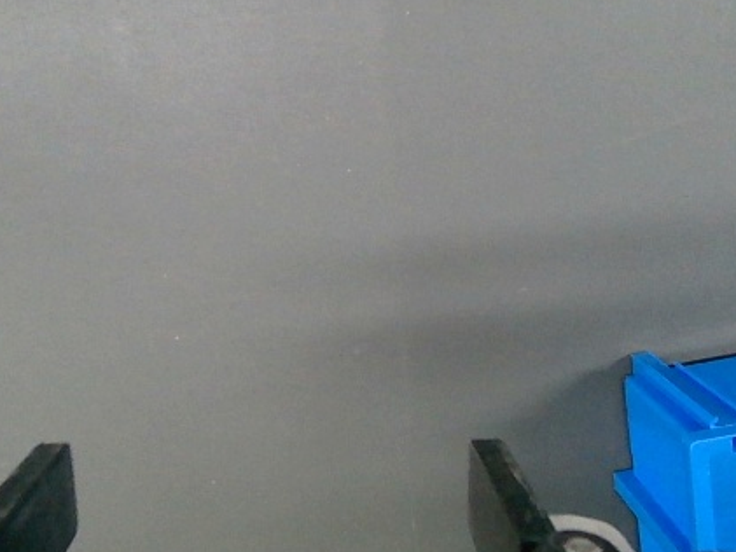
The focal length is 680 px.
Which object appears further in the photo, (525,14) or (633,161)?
(633,161)

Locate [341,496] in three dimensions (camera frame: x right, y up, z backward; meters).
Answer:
(-0.026, -0.206, -0.649)

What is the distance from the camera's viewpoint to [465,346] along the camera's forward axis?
2.035 ft

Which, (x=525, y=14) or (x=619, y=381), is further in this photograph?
(x=619, y=381)

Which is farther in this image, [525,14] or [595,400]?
[595,400]

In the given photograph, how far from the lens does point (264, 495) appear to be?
0.642 metres

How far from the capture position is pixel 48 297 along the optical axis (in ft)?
1.896

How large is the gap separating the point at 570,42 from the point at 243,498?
0.499 metres

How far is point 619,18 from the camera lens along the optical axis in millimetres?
559

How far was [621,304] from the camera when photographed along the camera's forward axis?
0.622m

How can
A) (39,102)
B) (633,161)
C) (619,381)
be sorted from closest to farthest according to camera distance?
(39,102) → (633,161) → (619,381)

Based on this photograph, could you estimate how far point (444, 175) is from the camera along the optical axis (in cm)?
58.0

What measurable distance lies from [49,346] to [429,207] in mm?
358

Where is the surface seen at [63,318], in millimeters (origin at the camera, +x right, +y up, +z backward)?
(-270, -38, -584)

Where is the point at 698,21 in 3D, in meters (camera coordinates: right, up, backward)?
(0.272, 0.211, -0.565)

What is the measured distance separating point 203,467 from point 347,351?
0.569 ft

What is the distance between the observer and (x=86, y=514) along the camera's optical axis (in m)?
0.633

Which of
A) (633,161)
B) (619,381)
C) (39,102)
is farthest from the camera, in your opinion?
(619,381)

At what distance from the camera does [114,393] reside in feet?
1.986

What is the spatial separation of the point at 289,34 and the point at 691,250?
39.6cm

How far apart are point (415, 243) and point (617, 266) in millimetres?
181

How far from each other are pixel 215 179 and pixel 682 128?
15.70 inches

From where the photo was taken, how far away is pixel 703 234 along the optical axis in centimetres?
61.2
